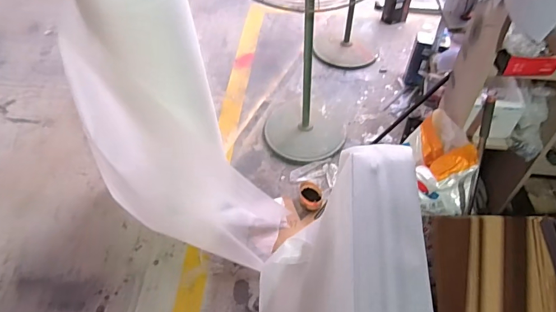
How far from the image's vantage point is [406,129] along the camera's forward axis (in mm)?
1885

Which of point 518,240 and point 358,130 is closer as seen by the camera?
point 518,240

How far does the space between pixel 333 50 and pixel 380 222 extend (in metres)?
2.011

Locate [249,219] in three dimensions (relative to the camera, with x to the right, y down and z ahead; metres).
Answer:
(-0.119, 0.270, 1.736)

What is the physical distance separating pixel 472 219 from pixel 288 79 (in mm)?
1507

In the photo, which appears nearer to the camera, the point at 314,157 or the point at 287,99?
the point at 314,157

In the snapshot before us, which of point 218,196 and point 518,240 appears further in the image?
point 218,196

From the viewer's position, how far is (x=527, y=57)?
3.279 ft

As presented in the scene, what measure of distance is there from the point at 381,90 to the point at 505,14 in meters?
1.442

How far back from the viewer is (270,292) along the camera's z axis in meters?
0.913

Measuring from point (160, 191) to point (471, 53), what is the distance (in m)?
1.190

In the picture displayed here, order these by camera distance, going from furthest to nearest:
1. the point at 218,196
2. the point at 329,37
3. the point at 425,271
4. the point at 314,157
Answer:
the point at 329,37 → the point at 314,157 → the point at 218,196 → the point at 425,271

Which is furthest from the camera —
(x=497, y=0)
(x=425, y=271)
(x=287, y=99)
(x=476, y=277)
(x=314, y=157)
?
(x=287, y=99)

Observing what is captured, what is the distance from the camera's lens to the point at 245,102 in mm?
2305

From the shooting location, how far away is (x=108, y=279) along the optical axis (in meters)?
1.691

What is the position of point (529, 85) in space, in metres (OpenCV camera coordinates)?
(0.804, -0.225, 1.218)

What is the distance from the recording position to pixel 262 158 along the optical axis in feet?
6.690

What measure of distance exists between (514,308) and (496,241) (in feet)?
0.672

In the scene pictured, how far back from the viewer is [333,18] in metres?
2.785

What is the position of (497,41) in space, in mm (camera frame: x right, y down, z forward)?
(571, -299, 999)

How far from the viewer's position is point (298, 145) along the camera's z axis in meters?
2.053

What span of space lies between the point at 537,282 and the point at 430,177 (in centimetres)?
46.0

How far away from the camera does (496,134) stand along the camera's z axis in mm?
1241
